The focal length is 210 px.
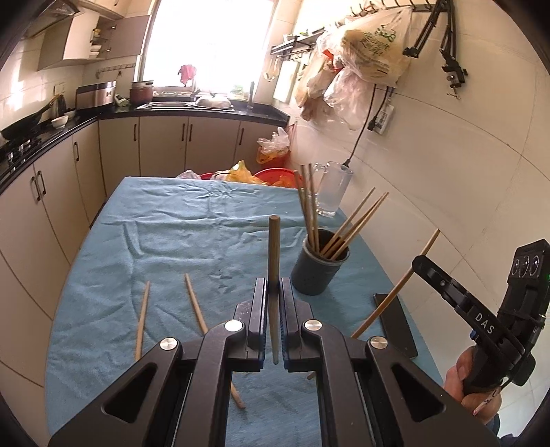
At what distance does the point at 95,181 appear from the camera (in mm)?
1134

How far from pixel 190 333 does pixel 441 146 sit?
704 mm

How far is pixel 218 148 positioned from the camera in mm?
1417

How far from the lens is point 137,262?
0.328m

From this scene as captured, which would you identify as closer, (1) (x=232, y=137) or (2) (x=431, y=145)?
(2) (x=431, y=145)

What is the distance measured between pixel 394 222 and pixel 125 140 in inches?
65.72

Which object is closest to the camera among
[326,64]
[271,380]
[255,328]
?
[255,328]

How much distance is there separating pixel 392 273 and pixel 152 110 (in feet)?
5.285

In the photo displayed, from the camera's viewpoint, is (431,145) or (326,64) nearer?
(431,145)

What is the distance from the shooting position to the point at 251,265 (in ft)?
1.328

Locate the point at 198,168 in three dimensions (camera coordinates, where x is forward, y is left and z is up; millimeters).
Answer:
(1478, 563, 456)

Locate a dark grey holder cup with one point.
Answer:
[318, 272]

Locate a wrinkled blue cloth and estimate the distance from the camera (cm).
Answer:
(179, 234), 41.5 cm

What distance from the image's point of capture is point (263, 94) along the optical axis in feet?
5.406

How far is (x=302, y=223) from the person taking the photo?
0.552 meters

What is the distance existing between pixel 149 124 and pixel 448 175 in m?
1.624

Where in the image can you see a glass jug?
(332, 191)

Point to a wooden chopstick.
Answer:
(274, 248)

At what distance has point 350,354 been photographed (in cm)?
6.4

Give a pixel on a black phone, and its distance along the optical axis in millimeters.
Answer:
(395, 323), 349 millimeters

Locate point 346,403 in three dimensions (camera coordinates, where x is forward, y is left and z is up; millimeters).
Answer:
(41, -20, -48)

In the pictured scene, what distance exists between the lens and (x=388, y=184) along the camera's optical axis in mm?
612
